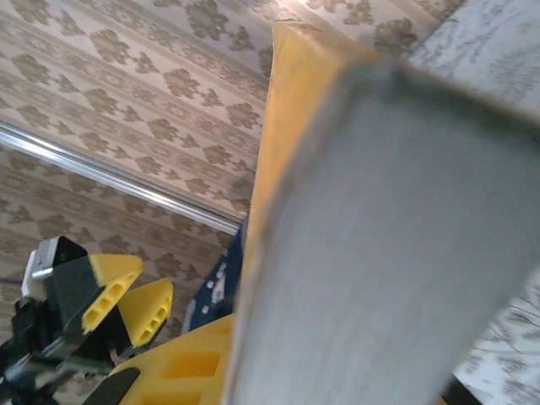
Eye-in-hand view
Q: Which one is closer up, the spot at pixel (149, 225) or the spot at pixel (45, 328)?
A: the spot at pixel (149, 225) B: the spot at pixel (45, 328)
A: B
Q: Which is at a greater distance from the camera, the spot at pixel (182, 337) or the spot at pixel (456, 27)?
A: the spot at pixel (456, 27) B: the spot at pixel (182, 337)
A: A
Q: Which lies at the greater depth: the spot at pixel (216, 337) or the spot at pixel (83, 294)?
A: the spot at pixel (83, 294) B: the spot at pixel (216, 337)
A: A
Q: The spot at pixel (45, 220) — depth?
A: 74.9cm B: 46.5cm C: 28.9cm D: 18.0cm
A: A
Q: How far is the spot at pixel (182, 337) to the spot at pixel (456, 27)?
A: 26.2cm B: 99.2cm C: 51.0cm
A: C
Q: What is the distance between the spot at pixel (83, 294) and the spot at pixel (45, 328), measured point to point?
A: 2.5cm B: 5.7cm C: 3.8cm
A: C
Q: How far off is the spot at pixel (216, 337) from the spot at pixel (45, 220)?
A: 84.4cm B: 183.5cm C: 399.3cm D: 868.4cm
A: A
